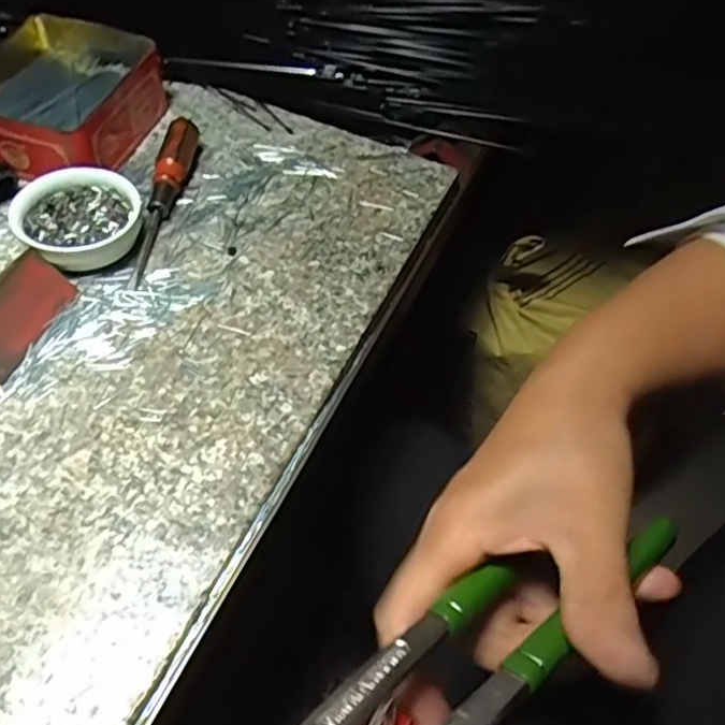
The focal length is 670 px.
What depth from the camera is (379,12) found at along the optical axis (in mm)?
543

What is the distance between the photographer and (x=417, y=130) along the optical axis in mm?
518

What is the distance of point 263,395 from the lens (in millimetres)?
362

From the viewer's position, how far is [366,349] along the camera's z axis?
15.77 inches

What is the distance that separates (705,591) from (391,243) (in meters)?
0.29

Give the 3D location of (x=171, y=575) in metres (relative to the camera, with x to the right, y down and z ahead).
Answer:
(-0.086, 0.096, 0.297)

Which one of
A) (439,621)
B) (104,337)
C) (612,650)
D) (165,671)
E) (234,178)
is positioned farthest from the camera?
(234,178)

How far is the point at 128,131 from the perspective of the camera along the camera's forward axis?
1.548 ft

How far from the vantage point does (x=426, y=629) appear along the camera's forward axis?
20.9 centimetres

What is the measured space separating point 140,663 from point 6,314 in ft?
0.65

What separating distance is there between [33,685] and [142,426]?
12.6 centimetres

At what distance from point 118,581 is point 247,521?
6.2 centimetres

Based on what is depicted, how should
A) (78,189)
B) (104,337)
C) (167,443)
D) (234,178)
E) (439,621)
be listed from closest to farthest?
(439,621), (167,443), (104,337), (78,189), (234,178)

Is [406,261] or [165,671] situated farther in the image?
[406,261]

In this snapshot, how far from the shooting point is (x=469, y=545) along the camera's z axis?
0.745 feet

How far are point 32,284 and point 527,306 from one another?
49.1 centimetres

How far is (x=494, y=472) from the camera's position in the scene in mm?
238

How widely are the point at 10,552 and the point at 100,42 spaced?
0.38m

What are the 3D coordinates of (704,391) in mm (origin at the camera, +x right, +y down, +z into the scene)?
(160, 14, 317)

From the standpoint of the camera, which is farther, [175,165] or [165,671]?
[175,165]

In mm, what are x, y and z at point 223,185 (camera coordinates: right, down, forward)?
(-96, -123, 468)

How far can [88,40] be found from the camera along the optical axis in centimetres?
49.7

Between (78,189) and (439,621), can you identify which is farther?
(78,189)
